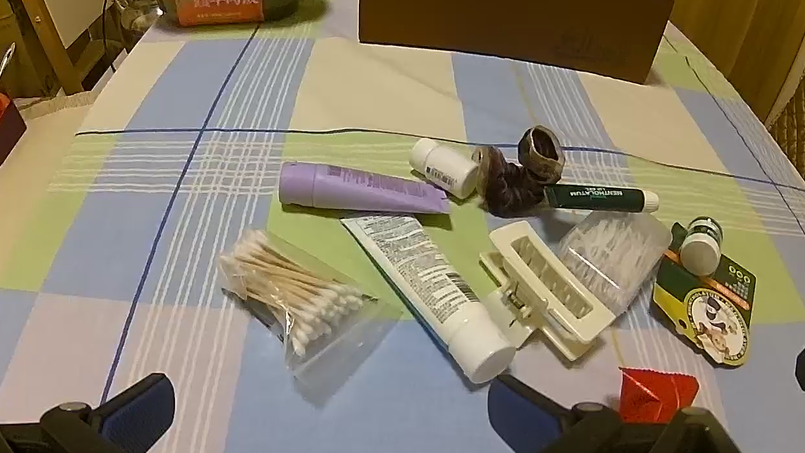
From the viewpoint of someone facing the lens, which side is the white bottle located at (437, 162) on when compared to the purple tube, left or right?
Answer:
Left.
Reading the image from right to left, which do you come to first, the white bottle located at (437, 162) or the purple tube?
Answer:
The white bottle.
